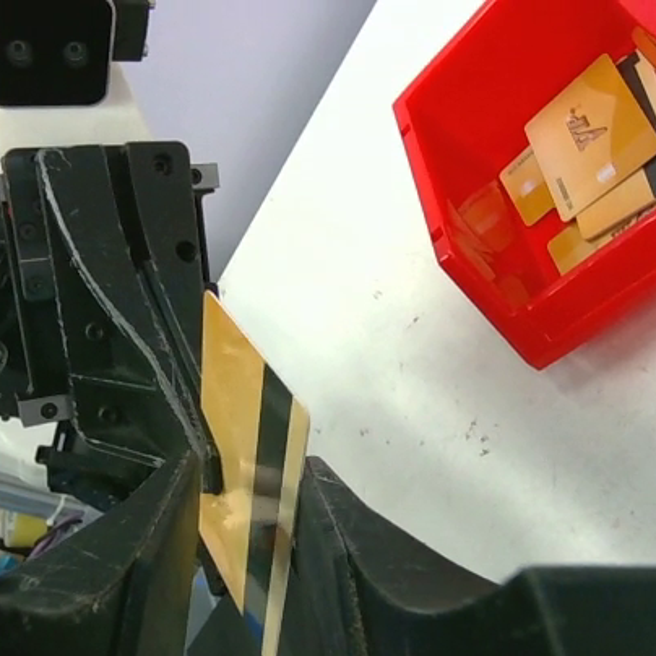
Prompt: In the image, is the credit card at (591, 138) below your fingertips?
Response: no

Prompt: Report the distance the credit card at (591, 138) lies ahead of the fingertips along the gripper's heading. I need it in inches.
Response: around 8.9 inches

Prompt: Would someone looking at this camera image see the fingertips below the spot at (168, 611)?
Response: no

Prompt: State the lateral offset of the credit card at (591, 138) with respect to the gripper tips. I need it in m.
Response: right 0.175 metres

